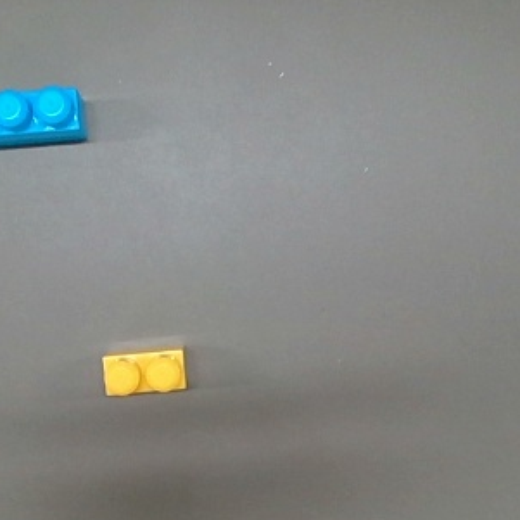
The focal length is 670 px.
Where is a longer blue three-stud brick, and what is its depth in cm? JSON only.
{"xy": [9, 118], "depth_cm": 48.8}
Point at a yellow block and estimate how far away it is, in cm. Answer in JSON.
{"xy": [132, 374], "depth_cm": 51.0}
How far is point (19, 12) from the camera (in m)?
0.523
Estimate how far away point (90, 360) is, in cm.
55.3
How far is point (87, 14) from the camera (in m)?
0.524
